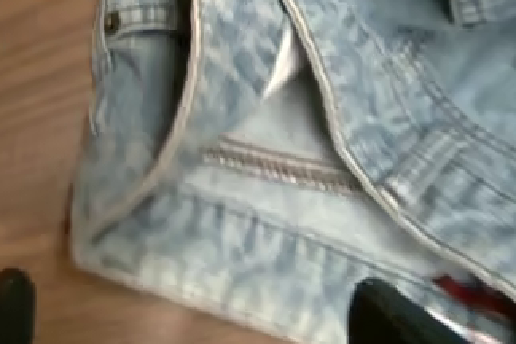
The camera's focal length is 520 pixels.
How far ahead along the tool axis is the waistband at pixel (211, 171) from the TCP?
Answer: About 103 mm
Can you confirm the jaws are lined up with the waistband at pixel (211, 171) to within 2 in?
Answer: Yes
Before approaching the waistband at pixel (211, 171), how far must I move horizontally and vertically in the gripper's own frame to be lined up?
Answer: Right 7 mm, down 38 mm
